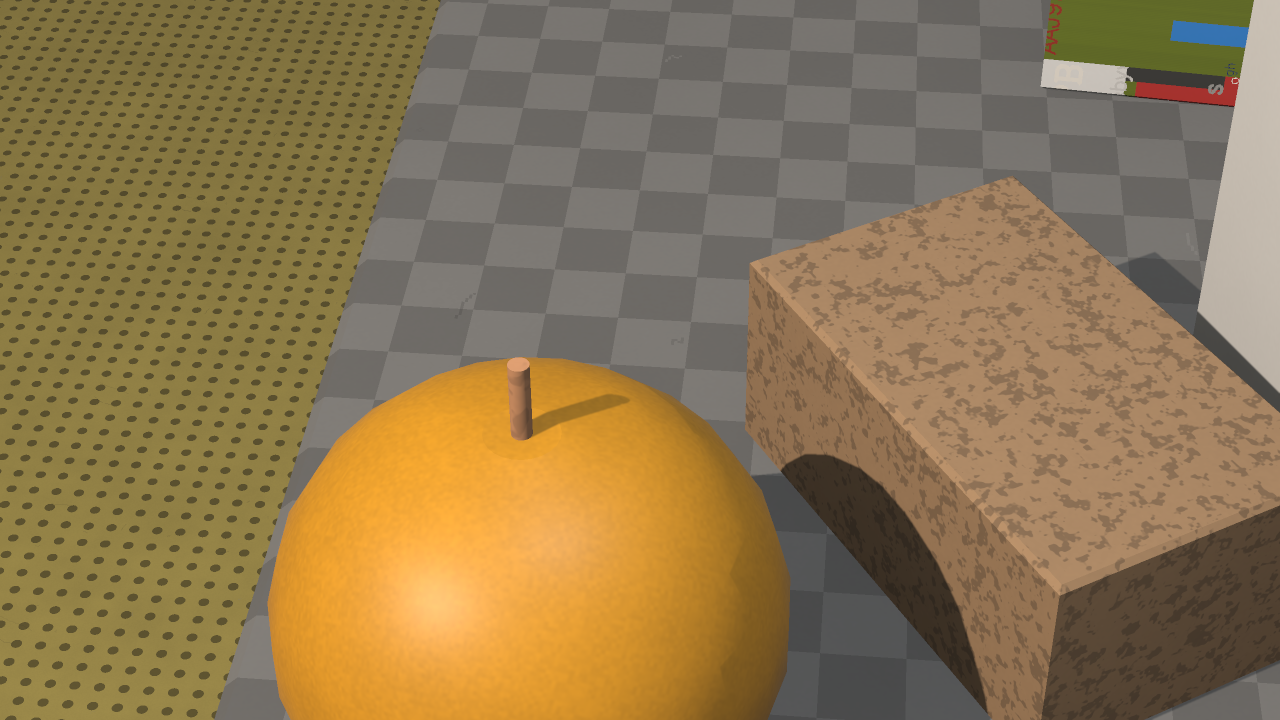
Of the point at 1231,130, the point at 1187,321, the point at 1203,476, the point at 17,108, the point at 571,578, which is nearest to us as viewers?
the point at 571,578

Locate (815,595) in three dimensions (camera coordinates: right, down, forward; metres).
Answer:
(0.024, 0.033, 0.329)

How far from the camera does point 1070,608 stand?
0.287m

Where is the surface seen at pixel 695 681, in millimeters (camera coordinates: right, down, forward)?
(6, 36, 263)

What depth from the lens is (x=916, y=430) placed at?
0.306 m

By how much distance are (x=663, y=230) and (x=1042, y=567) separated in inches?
4.98

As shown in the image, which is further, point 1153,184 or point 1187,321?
point 1153,184

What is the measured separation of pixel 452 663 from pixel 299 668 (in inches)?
0.89

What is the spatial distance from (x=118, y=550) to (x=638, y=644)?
1085 mm

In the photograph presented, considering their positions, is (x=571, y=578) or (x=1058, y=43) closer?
(x=571, y=578)

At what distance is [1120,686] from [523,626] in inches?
3.48

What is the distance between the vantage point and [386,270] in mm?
388

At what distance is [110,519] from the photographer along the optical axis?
4.337 ft

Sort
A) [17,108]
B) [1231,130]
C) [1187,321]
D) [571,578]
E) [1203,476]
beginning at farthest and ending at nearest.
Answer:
[17,108] > [1187,321] > [1231,130] > [1203,476] > [571,578]

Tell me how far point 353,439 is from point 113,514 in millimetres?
1082

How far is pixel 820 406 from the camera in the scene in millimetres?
329

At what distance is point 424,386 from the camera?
28.2 cm

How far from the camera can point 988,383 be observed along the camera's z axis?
0.313m

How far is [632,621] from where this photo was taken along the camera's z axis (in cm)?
25.9

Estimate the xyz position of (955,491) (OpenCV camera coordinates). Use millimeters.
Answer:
(40, 17, 300)

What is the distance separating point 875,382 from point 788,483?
0.038 m

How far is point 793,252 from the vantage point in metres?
0.336
